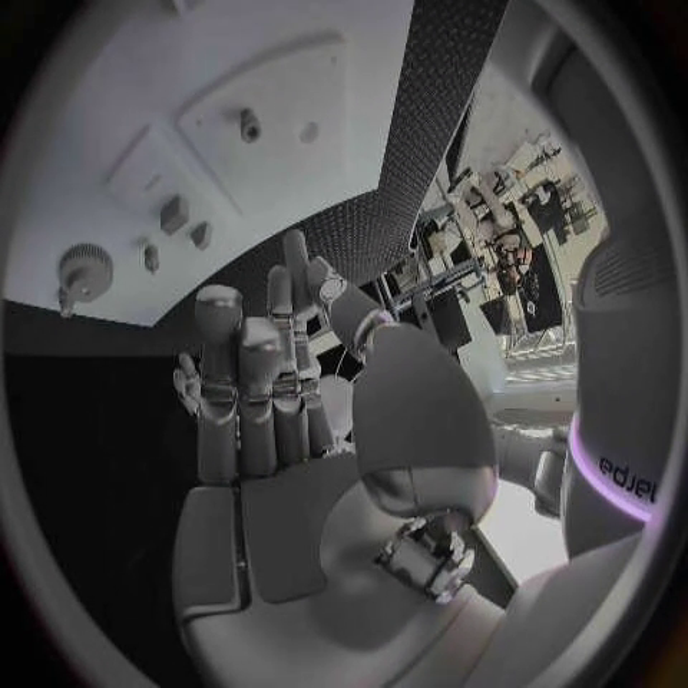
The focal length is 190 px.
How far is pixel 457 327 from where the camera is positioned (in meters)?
1.139

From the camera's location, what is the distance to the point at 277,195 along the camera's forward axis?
0.570 feet

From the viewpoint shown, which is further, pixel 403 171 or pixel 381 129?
pixel 403 171

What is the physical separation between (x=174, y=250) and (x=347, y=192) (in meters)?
0.213

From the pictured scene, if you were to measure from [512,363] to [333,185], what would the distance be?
179.35 inches

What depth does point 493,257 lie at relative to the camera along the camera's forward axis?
207.1 cm

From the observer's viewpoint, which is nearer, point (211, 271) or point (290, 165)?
point (290, 165)

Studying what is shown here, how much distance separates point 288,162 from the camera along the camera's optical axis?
0.143 metres

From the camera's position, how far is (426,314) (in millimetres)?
1170

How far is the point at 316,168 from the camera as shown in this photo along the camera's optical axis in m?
0.163

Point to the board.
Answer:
(273, 86)

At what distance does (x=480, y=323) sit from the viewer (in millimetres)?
3187

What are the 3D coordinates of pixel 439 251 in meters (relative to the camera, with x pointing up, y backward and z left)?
(0.524, -1.202, -0.712)

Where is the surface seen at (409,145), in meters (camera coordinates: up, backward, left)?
(0.191, -0.176, -0.085)

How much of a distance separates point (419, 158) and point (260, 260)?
0.257 metres

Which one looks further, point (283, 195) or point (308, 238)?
point (308, 238)

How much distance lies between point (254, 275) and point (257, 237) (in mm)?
94

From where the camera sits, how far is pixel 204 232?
0.468 feet
